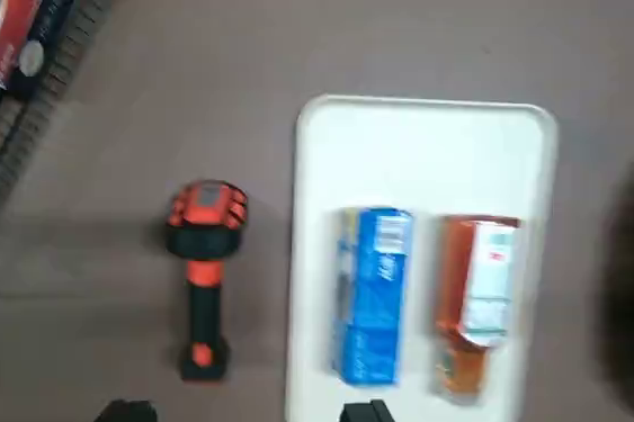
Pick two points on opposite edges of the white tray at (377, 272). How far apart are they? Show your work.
Physical size ≈ 27.6 cm
Opposite edges: (290, 268), (537, 280)
Size in the image = √((537 − 290)² + (280 − 268)²) = 247 px
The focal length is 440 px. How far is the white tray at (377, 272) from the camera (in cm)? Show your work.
Depth = focal length × physical size / size in the image = 440 × 27.6 / 247 = 49.2 cm
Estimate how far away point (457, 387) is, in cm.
45.9
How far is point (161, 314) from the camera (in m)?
0.479
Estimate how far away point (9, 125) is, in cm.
43.1
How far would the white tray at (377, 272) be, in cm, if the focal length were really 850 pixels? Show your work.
Depth = focal length × physical size / size in the image = 850 × 27.6 / 247 = 95.0 cm
